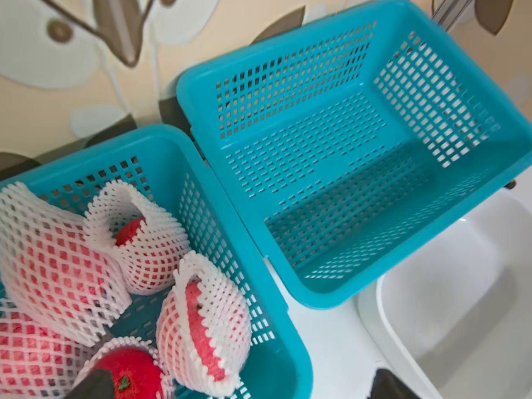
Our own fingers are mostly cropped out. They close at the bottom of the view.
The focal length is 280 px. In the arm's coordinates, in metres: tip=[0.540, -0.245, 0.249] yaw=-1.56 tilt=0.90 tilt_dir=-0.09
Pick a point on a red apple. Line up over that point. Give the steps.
Red apple: at (198, 329)
Going straight down, the gripper lands at: (223, 370)
Offset right in the picture ≈ -0.019 m
Offset up in the picture ≈ 0.025 m
Picture right, in the arm's axes = (cos(yaw), sin(yaw)) = (cos(-1.56), sin(-1.56)) = (0.011, -1.000)
Picture up, in the arm's axes = (-sin(yaw), cos(yaw)) = (1.000, 0.011)
Move = offset right × picture right + offset up × picture up = -0.019 × (0.011, -1.000) + 0.025 × (1.000, 0.011) = (0.025, 0.019) m
Goal = tip + move = (0.540, -0.245) + (0.025, 0.019) = (0.565, -0.226) m
Length of the move = √(0.025² + 0.019²) = 0.031 m
Lined up to begin with (within 0.02 m)? 0.031 ≥ 0.02, so no
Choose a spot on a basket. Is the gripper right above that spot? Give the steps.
Basket: at (358, 135)
Going straight down, the gripper lands at: (223, 370)
Offset right in the picture ≈ 0.203 m
Offset up in the picture ≈ 0.294 m
Picture right, in the arm's axes = (cos(yaw), sin(yaw)) = (cos(-1.56), sin(-1.56)) = (0.011, -1.000)
Picture up, in the arm's axes = (-sin(yaw), cos(yaw)) = (1.000, 0.011)
Move = offset right × picture right + offset up × picture up = 0.203 × (0.011, -1.000) + 0.294 × (1.000, 0.011) = (0.296, -0.200) m
Goal = tip + move = (0.540, -0.245) + (0.296, -0.200) = (0.836, -0.445) m
Length of the move = √(0.296² + (-0.200)²) = 0.357 m
Lined up (within 0.02 m)? 0.357 ≥ 0.02, so no
